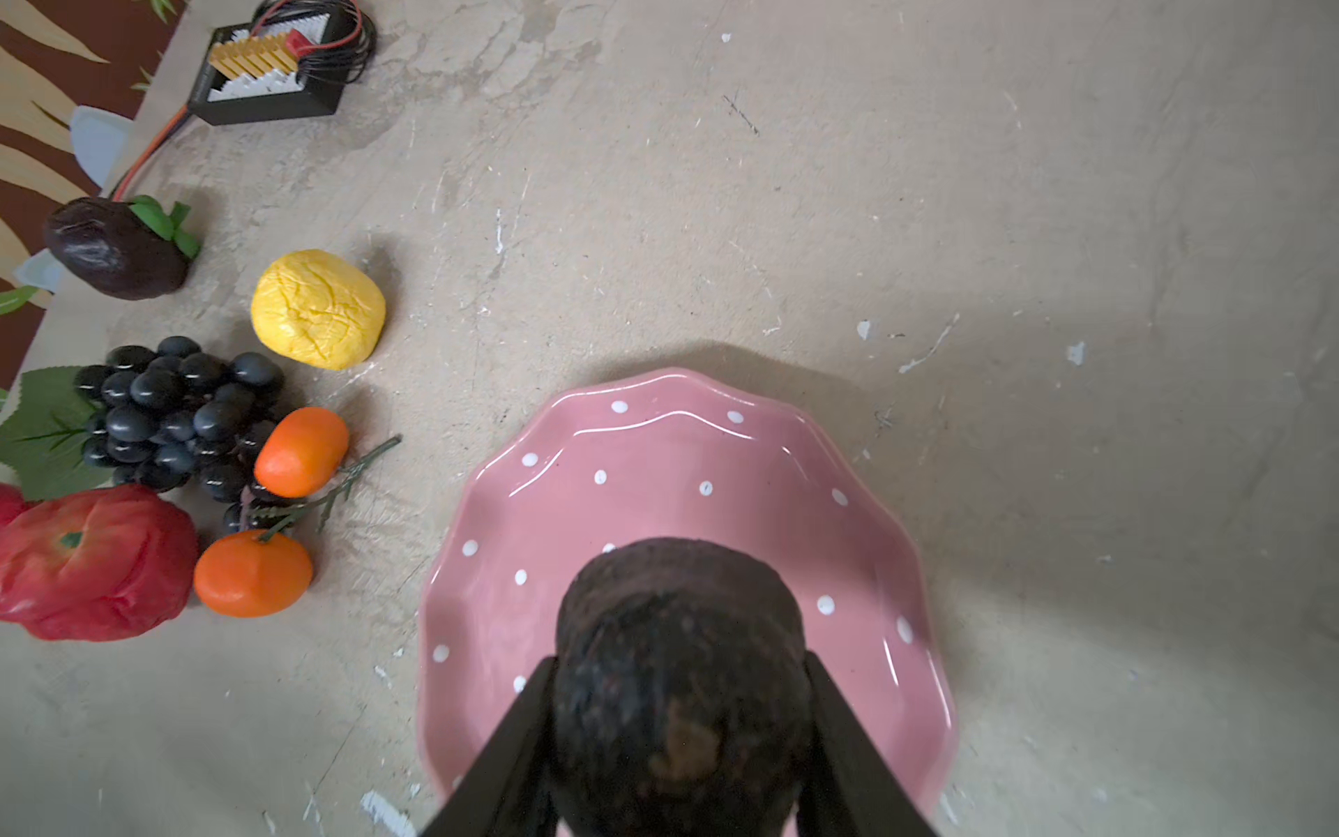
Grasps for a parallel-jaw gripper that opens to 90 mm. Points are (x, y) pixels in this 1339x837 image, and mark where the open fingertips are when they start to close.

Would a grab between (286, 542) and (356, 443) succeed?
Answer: No

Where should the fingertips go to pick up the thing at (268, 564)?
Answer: [[324, 402], [372, 472]]

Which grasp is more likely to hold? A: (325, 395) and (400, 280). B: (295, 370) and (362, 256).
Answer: B

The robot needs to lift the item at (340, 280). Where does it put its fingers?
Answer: [[301, 395], [358, 237]]

